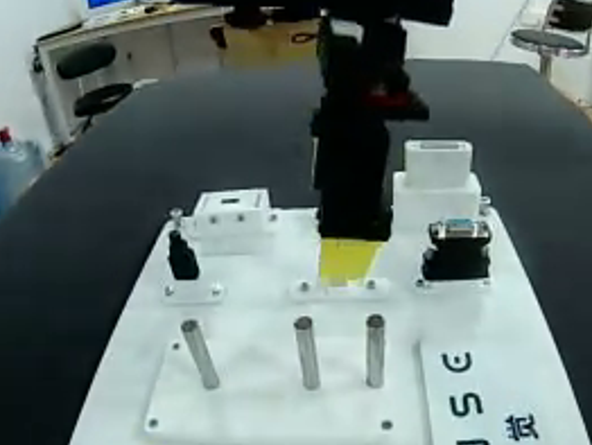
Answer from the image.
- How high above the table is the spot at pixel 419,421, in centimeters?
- Approx. 0 cm
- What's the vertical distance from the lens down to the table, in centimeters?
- Approx. 19 cm
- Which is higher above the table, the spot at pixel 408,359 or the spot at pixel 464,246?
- The spot at pixel 464,246
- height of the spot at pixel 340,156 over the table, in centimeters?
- Approx. 11 cm
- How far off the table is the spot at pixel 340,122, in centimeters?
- Approx. 12 cm
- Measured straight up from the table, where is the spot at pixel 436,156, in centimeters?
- Approx. 6 cm
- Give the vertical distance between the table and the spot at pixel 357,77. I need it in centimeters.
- Approx. 14 cm
